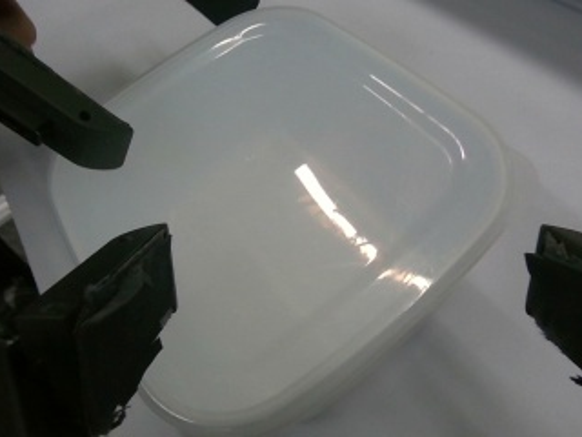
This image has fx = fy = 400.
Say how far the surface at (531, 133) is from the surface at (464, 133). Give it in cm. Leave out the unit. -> 3.0
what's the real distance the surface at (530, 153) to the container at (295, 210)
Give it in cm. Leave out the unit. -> 10.9
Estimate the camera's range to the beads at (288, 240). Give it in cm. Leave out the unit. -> no beads visible
